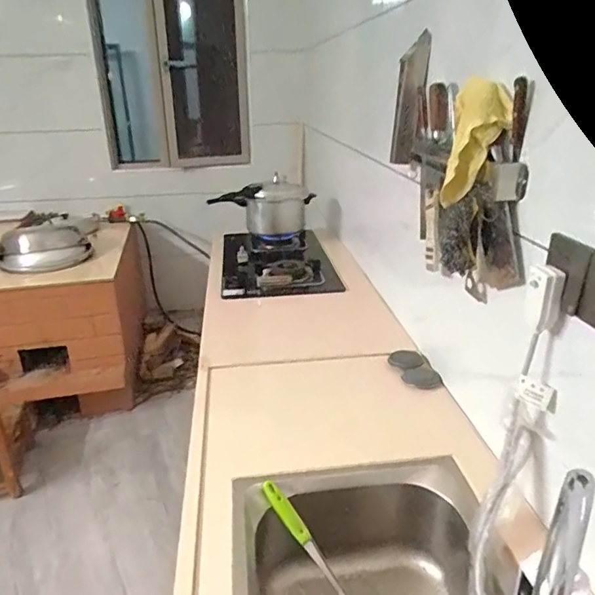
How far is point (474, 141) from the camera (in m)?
0.769
